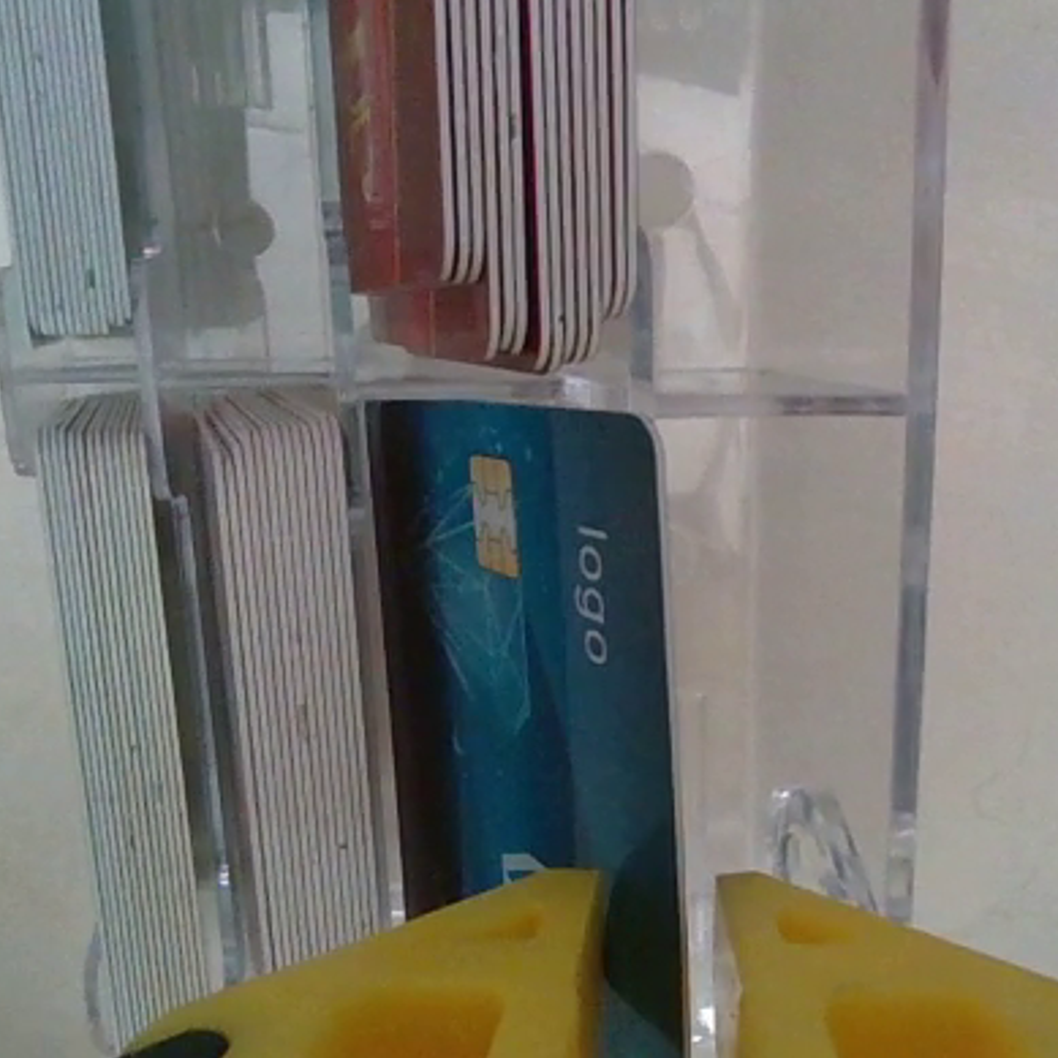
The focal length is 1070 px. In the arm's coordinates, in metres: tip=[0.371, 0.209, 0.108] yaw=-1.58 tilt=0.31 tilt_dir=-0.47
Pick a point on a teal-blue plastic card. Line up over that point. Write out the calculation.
Teal-blue plastic card: pixel (542, 678)
Going straight down, the gripper lands at: (662, 923)
Offset right in the image ~ -0.010 m
Offset up in the image ~ 0.021 m
Image right, in the arm's axes = (cos(yaw), sin(yaw)) = (cos(-1.58), sin(-1.58)) = (-0.009, -1.000)
Image up, in the arm's axes = (-sin(yaw), cos(yaw)) = (1.000, -0.009)
Move = offset right * image right + offset up * image up = -0.010 * (-0.009, -1.000) + 0.021 * (1.000, -0.009) = (0.021, 0.010) m
Target = tip + move = (0.371, 0.209) + (0.021, 0.010) = (0.392, 0.219) m
Length of the move = sqrt(0.021**2 + 0.010**2) = 0.023 m
Lined up already (within 0.02 m)? 0.023 >= 0.02, so no
